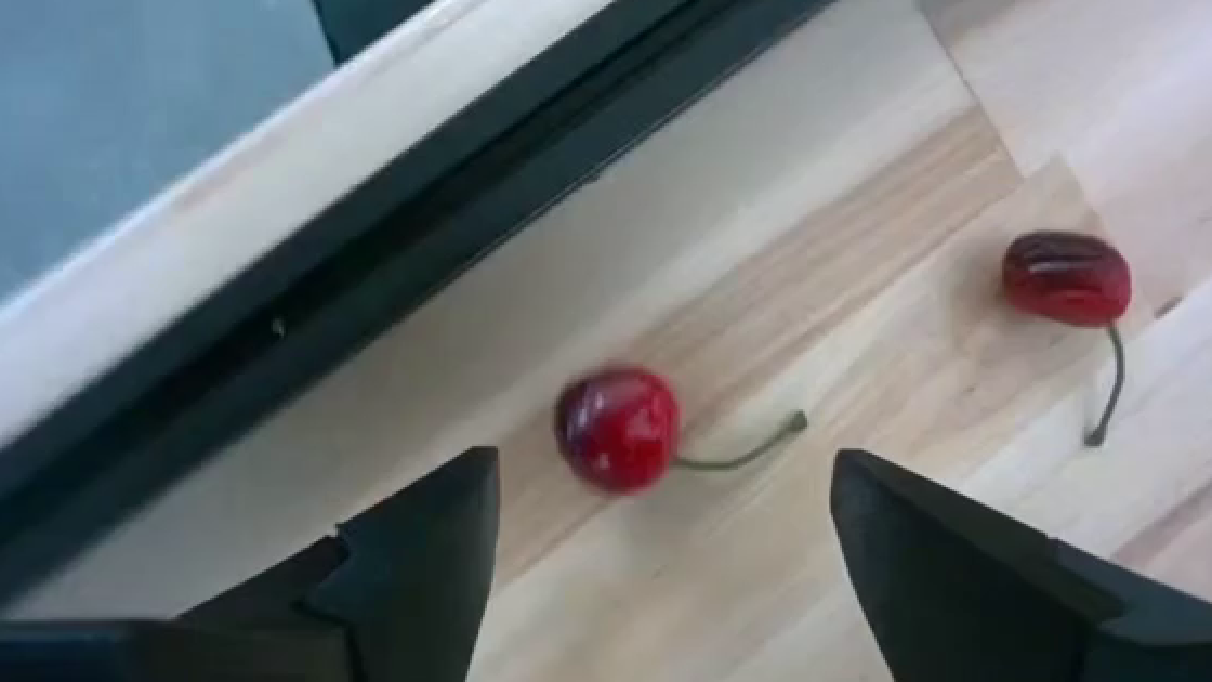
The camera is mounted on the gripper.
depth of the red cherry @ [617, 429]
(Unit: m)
I'd say 0.126 m.

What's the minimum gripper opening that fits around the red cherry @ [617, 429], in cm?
My estimate is 2.3 cm.

